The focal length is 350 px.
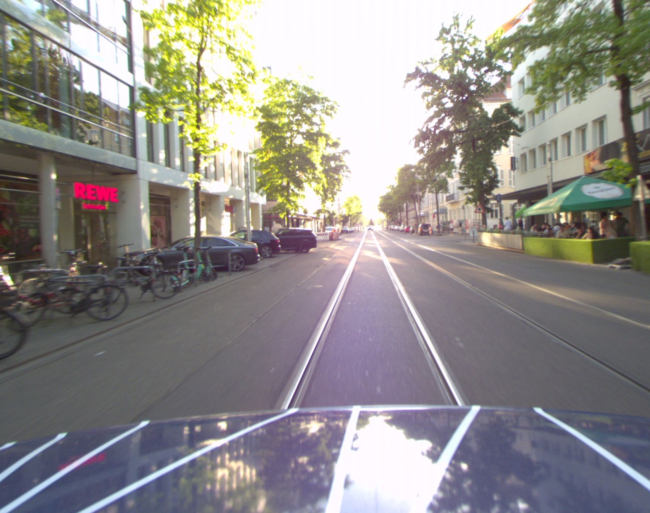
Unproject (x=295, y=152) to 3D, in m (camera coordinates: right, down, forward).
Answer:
(-1.96, -7.44, 24.83)

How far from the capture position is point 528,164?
26772 millimetres

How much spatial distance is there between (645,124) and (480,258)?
10288 millimetres

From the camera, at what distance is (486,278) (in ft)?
33.0

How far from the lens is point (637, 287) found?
7890 millimetres

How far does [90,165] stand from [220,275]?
5.87 metres

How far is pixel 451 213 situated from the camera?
179 ft

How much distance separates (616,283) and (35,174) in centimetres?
1922

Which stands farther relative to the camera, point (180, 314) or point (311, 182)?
point (311, 182)

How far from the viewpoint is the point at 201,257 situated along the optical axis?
14174 mm

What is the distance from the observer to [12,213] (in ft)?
46.2

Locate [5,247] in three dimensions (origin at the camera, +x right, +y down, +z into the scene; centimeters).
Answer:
(-1139, -38, 1388)

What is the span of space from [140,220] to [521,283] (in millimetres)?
14459

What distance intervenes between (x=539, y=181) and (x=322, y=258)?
719 inches

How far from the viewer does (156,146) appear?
16413 mm

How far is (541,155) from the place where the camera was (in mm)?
24860

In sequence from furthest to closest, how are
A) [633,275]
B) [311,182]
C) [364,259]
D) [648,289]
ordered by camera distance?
[311,182] → [364,259] → [633,275] → [648,289]

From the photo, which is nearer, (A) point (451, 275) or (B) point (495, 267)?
(A) point (451, 275)

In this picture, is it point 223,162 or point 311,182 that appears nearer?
point 223,162

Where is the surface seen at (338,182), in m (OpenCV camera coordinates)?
(1.93, -9.26, 43.23)

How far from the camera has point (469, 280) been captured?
390 inches

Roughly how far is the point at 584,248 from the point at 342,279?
8894mm

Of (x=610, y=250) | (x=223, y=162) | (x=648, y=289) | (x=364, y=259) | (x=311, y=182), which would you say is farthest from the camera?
(x=311, y=182)
